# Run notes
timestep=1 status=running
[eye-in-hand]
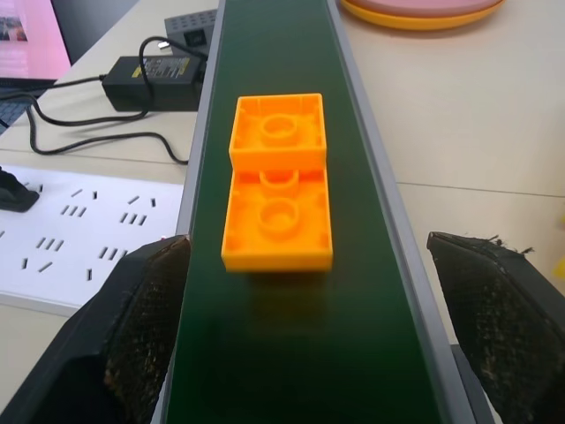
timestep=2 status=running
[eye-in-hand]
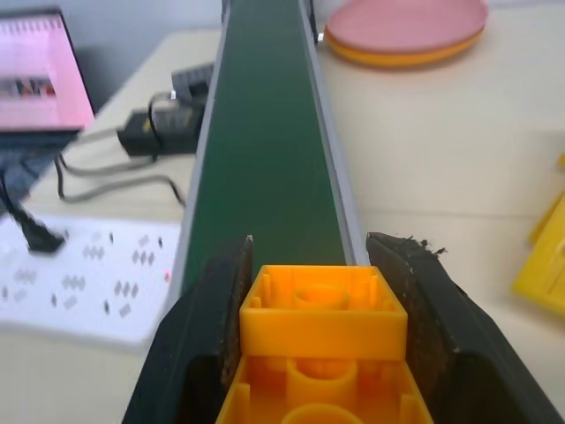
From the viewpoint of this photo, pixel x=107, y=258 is 0.254 m away.
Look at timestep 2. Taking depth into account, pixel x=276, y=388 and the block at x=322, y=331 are 0.016 m apart.
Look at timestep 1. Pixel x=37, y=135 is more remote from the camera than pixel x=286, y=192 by 0.201 m.
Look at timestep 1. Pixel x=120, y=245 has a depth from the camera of 0.204 m.
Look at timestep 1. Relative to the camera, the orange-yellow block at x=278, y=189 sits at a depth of 0.120 m.
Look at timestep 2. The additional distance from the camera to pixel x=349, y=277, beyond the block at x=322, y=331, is 0.023 m.
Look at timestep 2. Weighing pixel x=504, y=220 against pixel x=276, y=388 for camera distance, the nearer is pixel x=276, y=388.
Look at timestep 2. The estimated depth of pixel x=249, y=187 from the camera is 0.225 m.
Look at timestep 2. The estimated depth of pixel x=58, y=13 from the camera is 0.657 m.
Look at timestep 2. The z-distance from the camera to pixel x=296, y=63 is 0.337 m.
